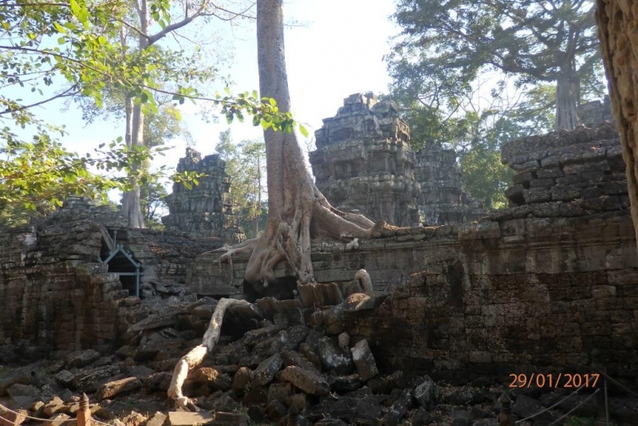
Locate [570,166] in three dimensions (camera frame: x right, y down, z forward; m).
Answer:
(2.77, -0.51, 5.23)

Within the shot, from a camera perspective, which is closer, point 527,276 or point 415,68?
point 527,276

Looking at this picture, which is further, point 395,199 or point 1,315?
point 395,199

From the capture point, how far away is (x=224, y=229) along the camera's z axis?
824 inches

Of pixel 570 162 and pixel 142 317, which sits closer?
pixel 570 162

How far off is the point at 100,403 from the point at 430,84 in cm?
2088

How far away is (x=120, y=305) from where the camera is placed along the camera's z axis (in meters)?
8.95

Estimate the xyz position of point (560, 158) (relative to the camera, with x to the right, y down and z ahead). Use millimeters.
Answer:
(2688, -609, 5285)

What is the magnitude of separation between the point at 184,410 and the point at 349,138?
12828mm

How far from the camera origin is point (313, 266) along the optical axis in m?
9.14

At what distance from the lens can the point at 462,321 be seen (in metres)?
5.29

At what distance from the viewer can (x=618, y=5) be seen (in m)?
1.89

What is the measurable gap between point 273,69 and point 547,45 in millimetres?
13425

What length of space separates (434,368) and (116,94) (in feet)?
66.9

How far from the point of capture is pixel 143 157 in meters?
6.98

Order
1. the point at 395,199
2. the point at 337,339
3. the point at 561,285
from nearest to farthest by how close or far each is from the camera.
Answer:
the point at 561,285 → the point at 337,339 → the point at 395,199

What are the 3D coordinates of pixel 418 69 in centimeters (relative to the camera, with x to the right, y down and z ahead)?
(468, -674, 2234)

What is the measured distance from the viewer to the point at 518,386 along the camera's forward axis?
4.75 meters

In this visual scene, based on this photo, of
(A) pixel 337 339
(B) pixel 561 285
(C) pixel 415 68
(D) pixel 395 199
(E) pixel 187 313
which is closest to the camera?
(B) pixel 561 285

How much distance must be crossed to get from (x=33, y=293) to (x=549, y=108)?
27.6 meters

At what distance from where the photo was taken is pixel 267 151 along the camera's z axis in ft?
34.6

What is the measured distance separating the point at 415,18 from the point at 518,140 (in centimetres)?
1614

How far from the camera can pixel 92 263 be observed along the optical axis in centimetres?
966
